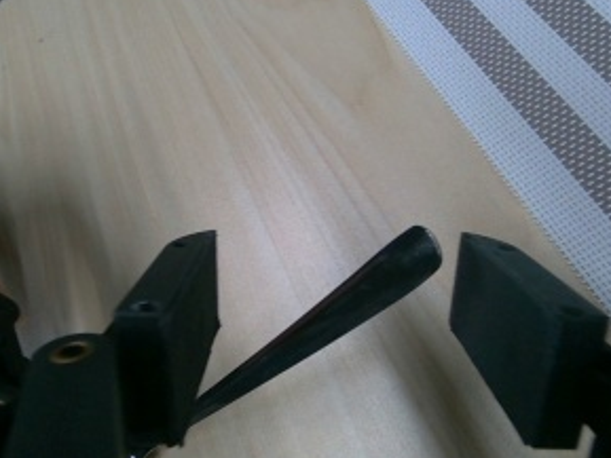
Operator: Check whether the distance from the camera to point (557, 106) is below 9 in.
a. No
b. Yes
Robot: b
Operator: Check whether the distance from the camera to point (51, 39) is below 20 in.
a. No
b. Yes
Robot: b
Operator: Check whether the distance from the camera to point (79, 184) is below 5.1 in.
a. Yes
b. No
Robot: b
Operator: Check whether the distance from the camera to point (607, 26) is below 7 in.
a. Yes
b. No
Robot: a
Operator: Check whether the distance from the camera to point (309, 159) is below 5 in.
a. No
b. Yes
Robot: a
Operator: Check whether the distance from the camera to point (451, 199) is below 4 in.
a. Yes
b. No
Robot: b
